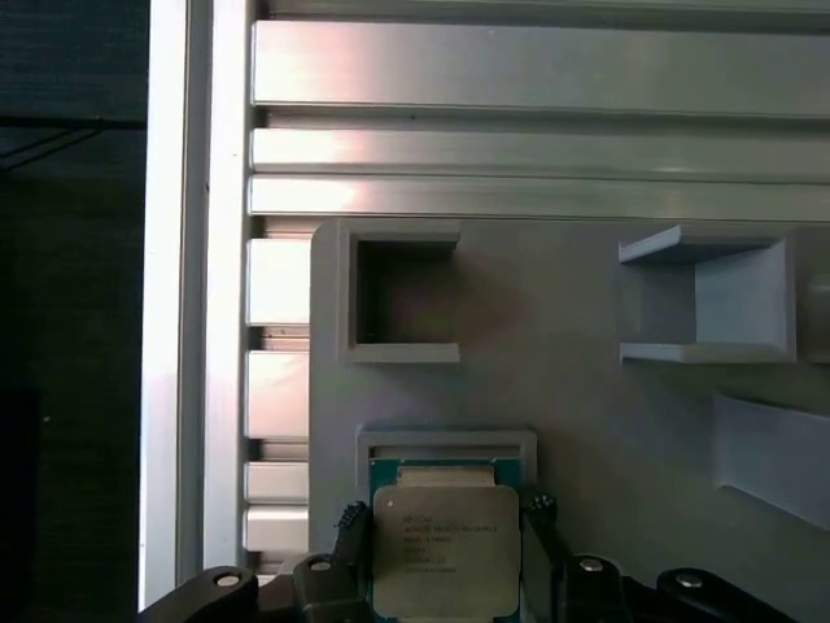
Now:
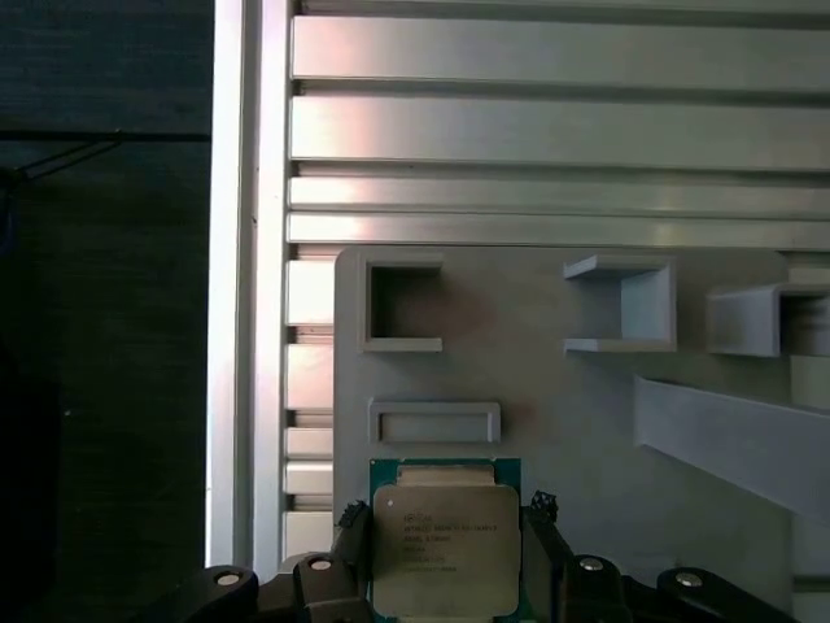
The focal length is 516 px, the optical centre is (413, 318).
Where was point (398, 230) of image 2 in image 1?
[395, 198]
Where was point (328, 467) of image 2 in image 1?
[301, 515]
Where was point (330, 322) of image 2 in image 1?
[305, 321]
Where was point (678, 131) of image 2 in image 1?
[768, 69]
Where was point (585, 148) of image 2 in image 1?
[644, 91]
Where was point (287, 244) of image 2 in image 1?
[249, 217]
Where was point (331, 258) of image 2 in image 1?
[307, 236]
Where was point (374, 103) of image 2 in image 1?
[366, 29]
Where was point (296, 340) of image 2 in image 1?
[261, 345]
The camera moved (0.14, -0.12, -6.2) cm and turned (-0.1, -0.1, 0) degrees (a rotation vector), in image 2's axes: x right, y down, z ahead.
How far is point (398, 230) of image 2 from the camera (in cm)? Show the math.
Same point in image 1: (395, 198)
Lens distortion: small
Corrected for the turn = (395, 198) rotated by (0.1, 0.1, 0) degrees = (396, 197)
Parallax in y = 197 − 230 = -33 px
Pixels from centre = 197 − 318 = -121 px
Depth = (focal length × move down − pixels from centre × move ahead) / parallax = (516 × (-0.12) − (-121) × (-6.2)) / (-33) = (-61.92 − 750.2) / (-33) = -812.12 / (-33) = 24.6 cm
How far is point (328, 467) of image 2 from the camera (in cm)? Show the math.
Same point in image 1: (301, 515)
Lens distortion: small
Corrected for the turn = (301, 515) rotated by (0.1, 0.1, 0) degrees = (302, 514)
Parallax in y = 514 − 467 = 47 px
Pixels from centre = 514 − 318 = 196 px
Depth = (focal length × move down − pixels from centre × move ahead) / parallax = (516 × (-0.12) − 196 × (-6.2)) / 47 = (-61.92 − (-1215.2)) / 47 = 1153.28 / 47 = 24.5 cm
